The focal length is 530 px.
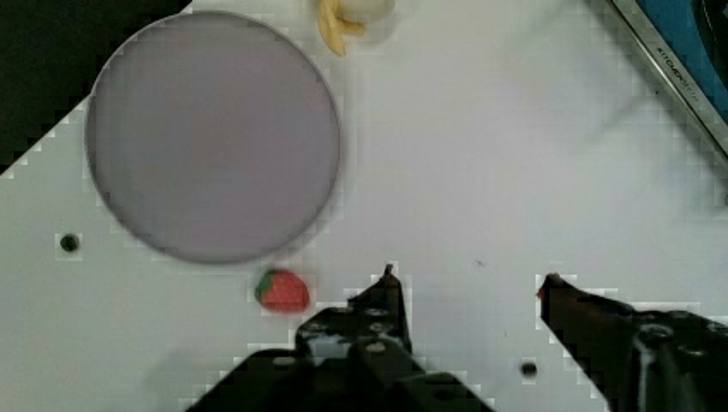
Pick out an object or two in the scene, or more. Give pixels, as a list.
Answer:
- grey-lilac plate (213, 133)
- strawberry (282, 289)

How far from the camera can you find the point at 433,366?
1.755 ft

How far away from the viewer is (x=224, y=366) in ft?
1.778
